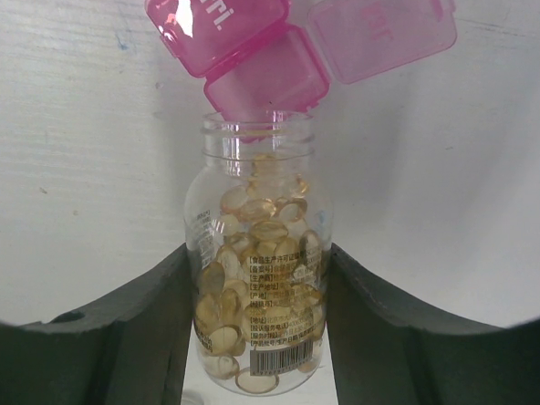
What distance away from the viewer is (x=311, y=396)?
266mm

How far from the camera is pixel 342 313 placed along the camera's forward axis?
108mm

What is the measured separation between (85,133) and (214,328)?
9.9 cm

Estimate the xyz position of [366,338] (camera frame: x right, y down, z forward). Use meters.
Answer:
(0.023, 0.032, 0.084)

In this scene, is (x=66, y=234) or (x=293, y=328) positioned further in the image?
(x=66, y=234)

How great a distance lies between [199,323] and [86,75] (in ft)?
0.341

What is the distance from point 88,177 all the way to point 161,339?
9.9 centimetres

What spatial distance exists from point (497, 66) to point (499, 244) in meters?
0.101

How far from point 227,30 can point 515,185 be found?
159 mm

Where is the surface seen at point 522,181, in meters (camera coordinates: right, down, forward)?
(0.125, -0.010, 0.178)

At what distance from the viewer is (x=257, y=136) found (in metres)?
0.107

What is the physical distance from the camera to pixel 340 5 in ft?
0.351

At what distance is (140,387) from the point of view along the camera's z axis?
7.6 centimetres

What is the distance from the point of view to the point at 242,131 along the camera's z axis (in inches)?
4.19

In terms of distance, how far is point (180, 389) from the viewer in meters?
0.113

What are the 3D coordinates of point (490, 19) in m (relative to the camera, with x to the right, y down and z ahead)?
(0.084, -0.070, 0.138)

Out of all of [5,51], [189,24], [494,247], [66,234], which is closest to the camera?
[189,24]

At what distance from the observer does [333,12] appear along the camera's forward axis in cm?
10.9

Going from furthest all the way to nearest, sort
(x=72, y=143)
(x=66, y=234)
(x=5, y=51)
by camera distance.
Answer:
1. (x=66, y=234)
2. (x=72, y=143)
3. (x=5, y=51)

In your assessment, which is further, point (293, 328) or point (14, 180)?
point (14, 180)

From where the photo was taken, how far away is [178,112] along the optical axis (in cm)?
14.8

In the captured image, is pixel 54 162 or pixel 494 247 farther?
pixel 494 247

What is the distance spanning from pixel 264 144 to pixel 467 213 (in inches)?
5.23
